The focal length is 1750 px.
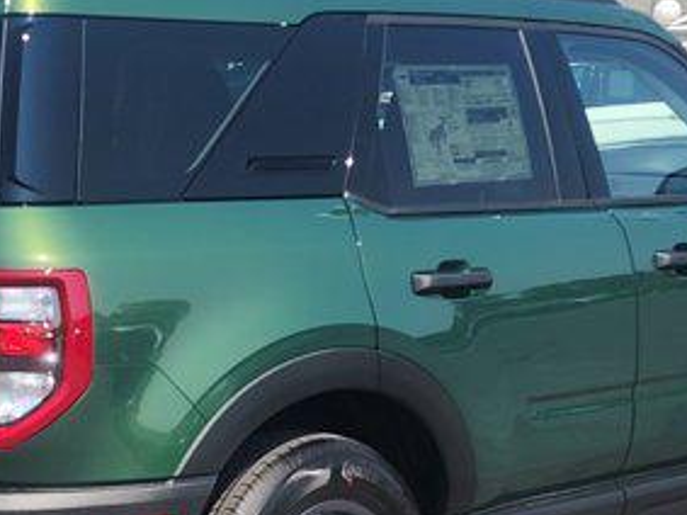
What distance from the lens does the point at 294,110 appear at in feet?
14.0

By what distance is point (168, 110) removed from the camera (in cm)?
399

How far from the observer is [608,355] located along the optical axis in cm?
483

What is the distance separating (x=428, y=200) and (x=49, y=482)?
131cm

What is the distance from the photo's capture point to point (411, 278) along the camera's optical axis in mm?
4316

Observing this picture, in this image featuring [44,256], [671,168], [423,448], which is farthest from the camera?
[671,168]

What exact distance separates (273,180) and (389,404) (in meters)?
0.65

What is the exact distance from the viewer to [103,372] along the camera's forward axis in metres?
3.67

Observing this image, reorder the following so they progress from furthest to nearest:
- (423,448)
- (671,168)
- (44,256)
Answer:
(671,168), (423,448), (44,256)

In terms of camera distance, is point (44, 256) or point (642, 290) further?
point (642, 290)

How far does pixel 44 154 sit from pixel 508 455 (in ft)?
5.09

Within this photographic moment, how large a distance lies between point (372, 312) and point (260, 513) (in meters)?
0.57

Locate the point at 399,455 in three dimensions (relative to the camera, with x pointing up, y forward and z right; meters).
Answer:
(-0.51, 4.50, 0.14)

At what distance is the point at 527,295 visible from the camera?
15.1ft

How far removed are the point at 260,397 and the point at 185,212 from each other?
17.5 inches

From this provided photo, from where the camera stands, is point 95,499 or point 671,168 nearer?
point 95,499

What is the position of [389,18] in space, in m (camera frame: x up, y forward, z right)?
(0.61, 4.56, 0.12)

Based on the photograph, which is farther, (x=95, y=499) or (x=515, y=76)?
(x=515, y=76)

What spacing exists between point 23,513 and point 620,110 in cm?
244

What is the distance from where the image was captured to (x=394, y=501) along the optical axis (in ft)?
14.1

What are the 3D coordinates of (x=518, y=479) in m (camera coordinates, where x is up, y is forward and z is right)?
(-0.59, 4.65, 0.46)

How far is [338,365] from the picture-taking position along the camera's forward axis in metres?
4.10
